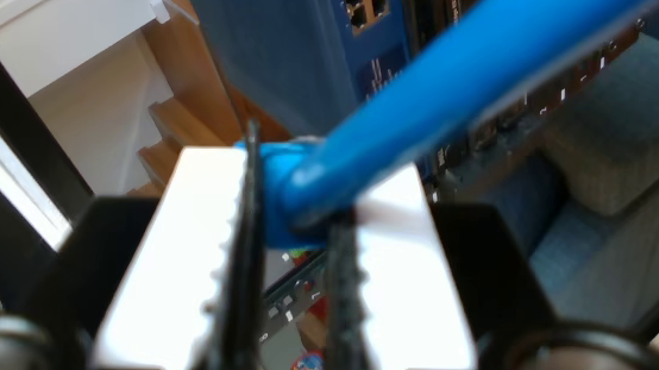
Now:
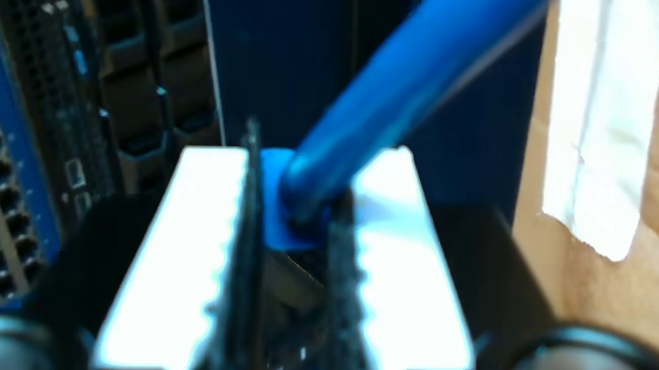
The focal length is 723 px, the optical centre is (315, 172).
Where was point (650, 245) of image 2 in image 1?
out of view
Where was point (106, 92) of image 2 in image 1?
out of view
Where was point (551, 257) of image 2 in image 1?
out of view
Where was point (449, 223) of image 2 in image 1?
on the gripper
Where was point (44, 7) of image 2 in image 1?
out of view
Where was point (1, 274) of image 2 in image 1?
[356, 7]
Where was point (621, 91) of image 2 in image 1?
out of view
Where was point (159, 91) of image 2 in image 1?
out of view
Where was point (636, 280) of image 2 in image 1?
out of view
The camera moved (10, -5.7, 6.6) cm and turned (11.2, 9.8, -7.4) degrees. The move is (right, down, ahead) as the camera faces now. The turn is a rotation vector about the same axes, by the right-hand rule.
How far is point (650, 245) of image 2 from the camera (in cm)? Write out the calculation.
In image 1: out of view, so can't triangulate
Depth: about 31.6 cm
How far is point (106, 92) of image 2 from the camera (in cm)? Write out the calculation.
In image 1: out of view, so can't triangulate
Depth: about 30.2 cm
